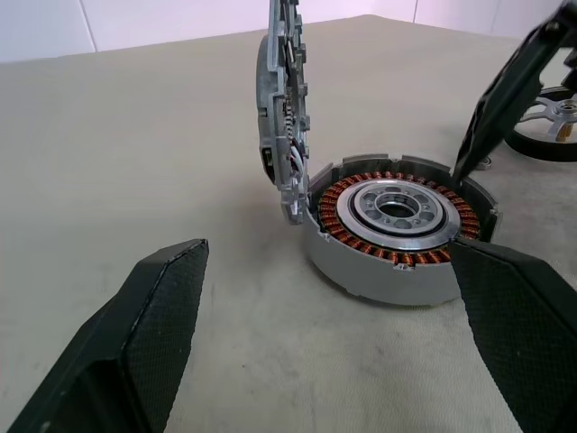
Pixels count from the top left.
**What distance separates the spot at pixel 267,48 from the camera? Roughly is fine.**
Along the camera's viewing axis, the spot at pixel 267,48 is 10 cm out.

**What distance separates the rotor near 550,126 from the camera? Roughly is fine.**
Along the camera's viewing axis, the rotor near 550,126 is 26 cm out.

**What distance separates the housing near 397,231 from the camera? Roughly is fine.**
Along the camera's viewing axis, the housing near 397,231 is 14 cm out.

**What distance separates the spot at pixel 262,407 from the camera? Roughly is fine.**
Along the camera's viewing axis, the spot at pixel 262,407 is 11 cm out.

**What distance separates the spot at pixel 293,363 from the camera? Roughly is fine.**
Along the camera's viewing axis, the spot at pixel 293,363 is 12 cm out.

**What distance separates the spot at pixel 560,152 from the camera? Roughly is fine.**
Along the camera's viewing axis, the spot at pixel 560,152 is 23 cm out.

